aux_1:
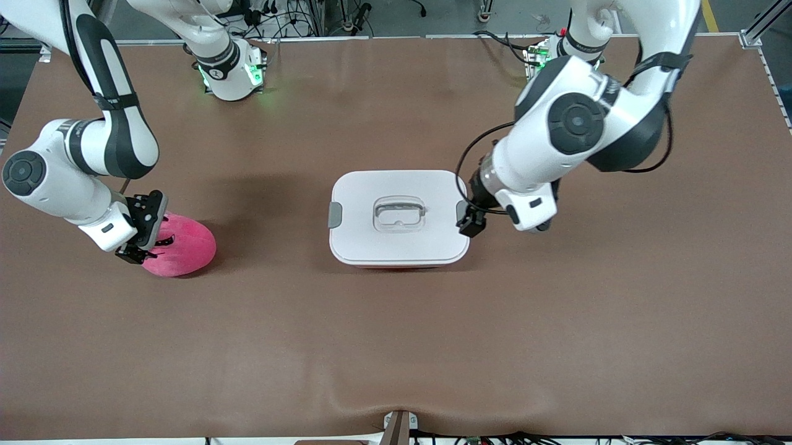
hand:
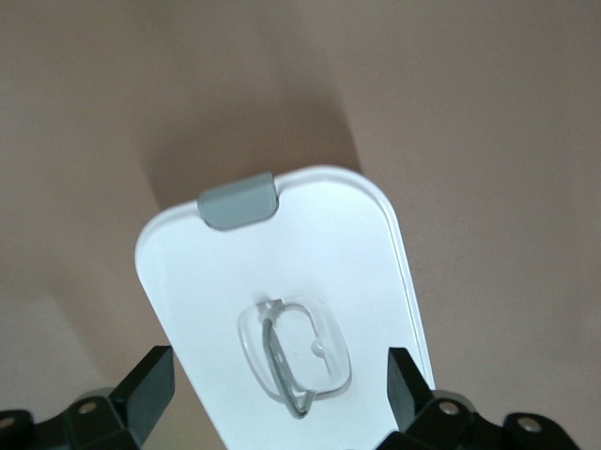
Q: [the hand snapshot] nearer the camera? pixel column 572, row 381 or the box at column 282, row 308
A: the box at column 282, row 308
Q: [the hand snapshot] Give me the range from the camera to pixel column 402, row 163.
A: roughly 42.4 cm
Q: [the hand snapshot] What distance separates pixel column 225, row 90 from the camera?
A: roughly 40.8 cm
